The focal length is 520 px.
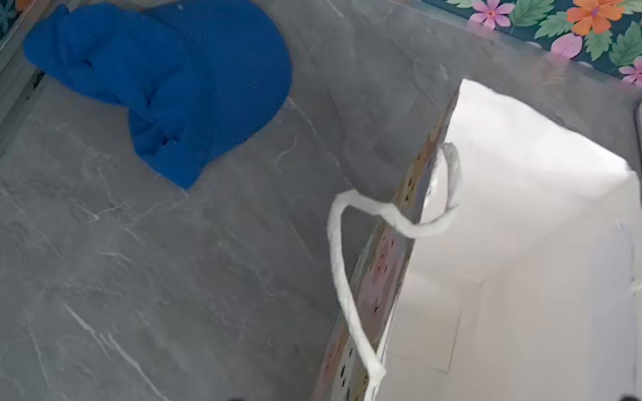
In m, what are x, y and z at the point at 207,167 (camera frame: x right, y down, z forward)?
(-0.099, -0.032, 0.520)

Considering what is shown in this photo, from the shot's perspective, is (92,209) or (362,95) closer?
(92,209)

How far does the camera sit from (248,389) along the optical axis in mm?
457

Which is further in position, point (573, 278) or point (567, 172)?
point (573, 278)

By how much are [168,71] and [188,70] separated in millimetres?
16

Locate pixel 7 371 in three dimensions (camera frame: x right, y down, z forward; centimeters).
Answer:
(-21.1, 10.7, 44.1)

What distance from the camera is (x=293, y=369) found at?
46.7 cm

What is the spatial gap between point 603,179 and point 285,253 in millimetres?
299

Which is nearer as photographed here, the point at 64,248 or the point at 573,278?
the point at 573,278

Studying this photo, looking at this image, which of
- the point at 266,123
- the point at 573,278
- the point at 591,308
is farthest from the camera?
the point at 266,123

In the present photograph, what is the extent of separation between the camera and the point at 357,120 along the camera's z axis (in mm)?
564

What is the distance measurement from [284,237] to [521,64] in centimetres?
37.8

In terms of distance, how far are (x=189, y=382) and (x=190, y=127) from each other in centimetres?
19.0

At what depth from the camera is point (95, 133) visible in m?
0.515

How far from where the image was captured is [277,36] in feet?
1.801

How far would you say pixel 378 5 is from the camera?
2.073ft

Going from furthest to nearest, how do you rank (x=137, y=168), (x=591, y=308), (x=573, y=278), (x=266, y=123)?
(x=266, y=123) → (x=137, y=168) → (x=573, y=278) → (x=591, y=308)

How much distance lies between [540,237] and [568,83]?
0.378 meters

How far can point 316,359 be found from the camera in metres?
0.472

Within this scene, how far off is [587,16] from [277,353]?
53.9 cm

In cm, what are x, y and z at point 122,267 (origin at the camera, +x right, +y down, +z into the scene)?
(-15.2, 4.6, 47.8)

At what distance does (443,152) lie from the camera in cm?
22.7

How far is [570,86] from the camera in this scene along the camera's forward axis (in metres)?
0.643
